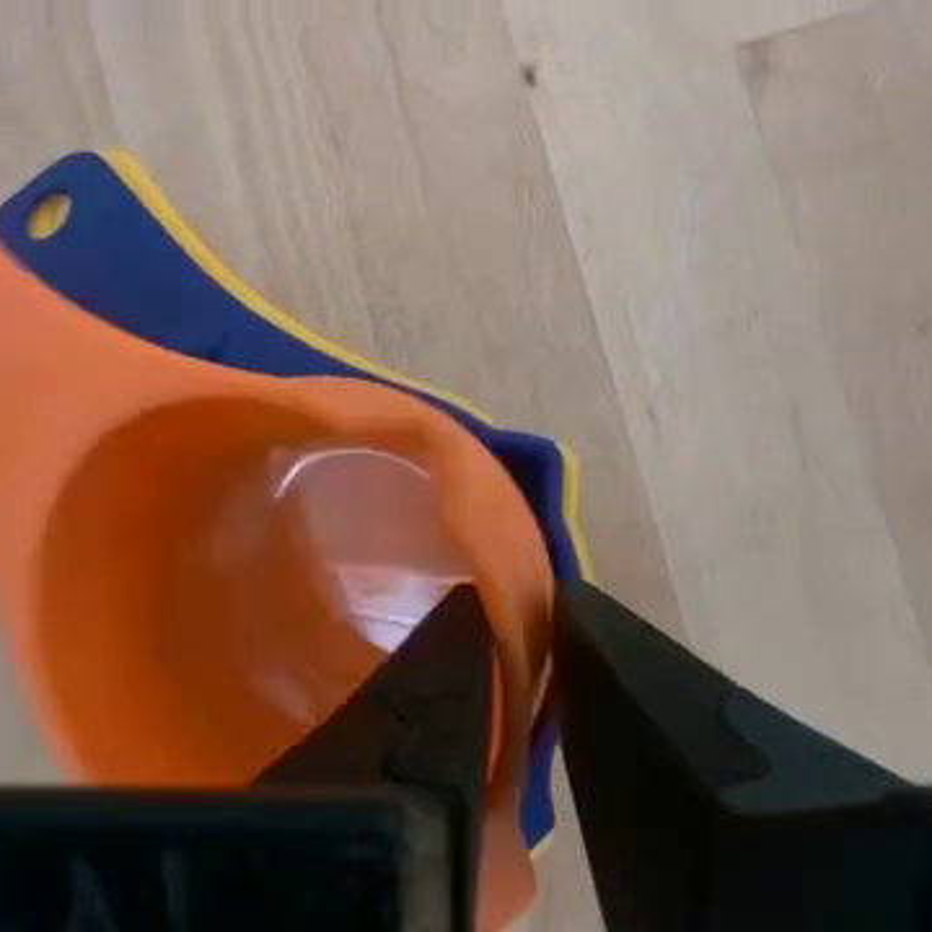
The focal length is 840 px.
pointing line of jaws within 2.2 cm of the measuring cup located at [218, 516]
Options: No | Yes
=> No
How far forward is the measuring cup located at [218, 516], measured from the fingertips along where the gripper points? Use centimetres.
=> 2.1 cm.
